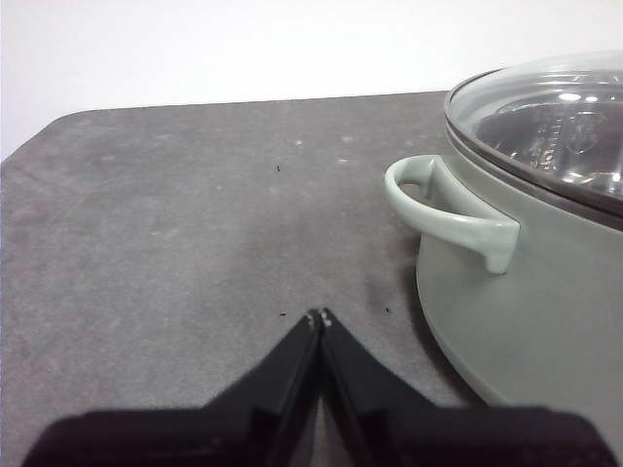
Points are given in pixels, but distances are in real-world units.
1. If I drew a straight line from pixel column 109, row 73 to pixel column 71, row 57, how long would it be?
2.3 inches
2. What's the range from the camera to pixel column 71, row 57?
27.4 inches
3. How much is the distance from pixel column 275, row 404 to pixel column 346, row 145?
20.4 inches
